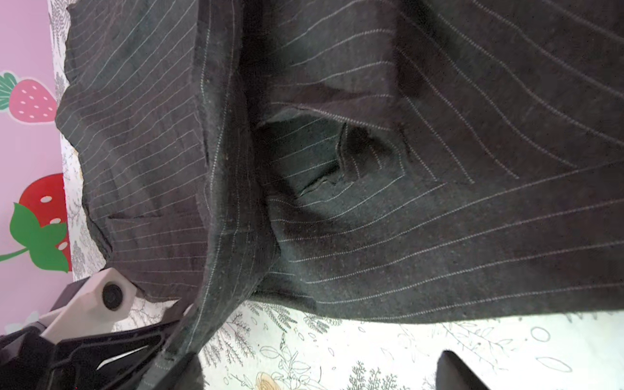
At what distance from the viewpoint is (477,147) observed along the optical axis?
0.129 m

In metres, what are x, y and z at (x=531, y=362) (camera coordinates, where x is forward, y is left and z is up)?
(0.134, -0.091, -0.065)

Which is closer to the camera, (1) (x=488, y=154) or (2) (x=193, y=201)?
(1) (x=488, y=154)

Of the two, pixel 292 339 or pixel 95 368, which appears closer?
pixel 95 368

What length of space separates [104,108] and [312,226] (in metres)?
0.294

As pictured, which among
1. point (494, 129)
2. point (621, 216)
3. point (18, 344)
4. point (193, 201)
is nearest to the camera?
point (621, 216)

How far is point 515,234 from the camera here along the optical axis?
122mm

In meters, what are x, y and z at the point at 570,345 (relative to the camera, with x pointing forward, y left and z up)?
(0.125, -0.100, -0.055)

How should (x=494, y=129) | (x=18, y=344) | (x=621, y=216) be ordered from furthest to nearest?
(x=18, y=344) > (x=494, y=129) > (x=621, y=216)

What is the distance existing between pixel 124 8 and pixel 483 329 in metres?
0.361

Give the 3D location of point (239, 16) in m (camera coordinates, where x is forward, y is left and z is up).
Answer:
(0.171, 0.038, 0.089)

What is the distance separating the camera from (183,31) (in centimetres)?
26.0

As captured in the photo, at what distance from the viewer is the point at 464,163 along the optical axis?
5.26 inches

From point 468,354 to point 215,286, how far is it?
124 mm

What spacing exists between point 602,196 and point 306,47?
0.456 ft

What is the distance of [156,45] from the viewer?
284 millimetres

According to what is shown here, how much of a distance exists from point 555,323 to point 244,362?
219 mm

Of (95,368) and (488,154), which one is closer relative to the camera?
(488,154)

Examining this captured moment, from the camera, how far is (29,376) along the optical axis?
152mm

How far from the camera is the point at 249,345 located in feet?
0.847

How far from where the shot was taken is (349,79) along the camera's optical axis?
0.151 meters

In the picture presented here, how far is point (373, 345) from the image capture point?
0.602ft

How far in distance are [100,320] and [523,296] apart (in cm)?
20.8
